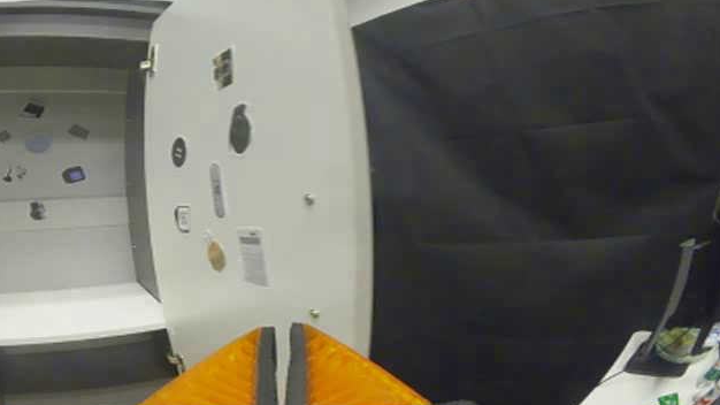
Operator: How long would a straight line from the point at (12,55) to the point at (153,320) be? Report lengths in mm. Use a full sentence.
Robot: The actual distance between the point at (12,55) and the point at (153,320) is close to 630 mm.
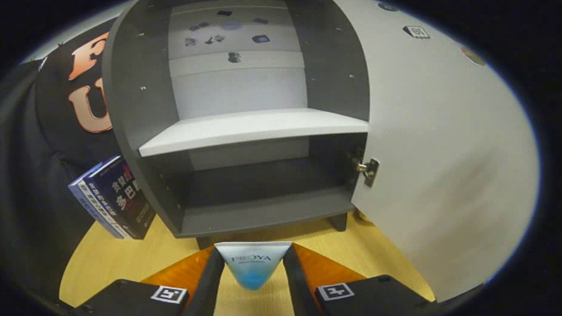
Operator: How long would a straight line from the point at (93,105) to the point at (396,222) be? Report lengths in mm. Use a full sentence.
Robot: The actual distance between the point at (93,105) and the point at (396,222) is close to 1084 mm.
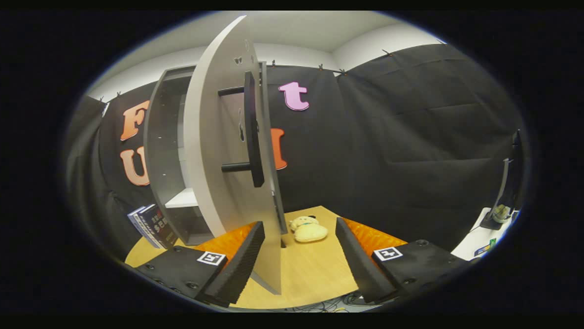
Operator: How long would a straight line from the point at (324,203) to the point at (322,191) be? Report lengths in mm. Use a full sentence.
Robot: The actual distance between the point at (324,203) and the point at (322,191) is close to 114 mm.
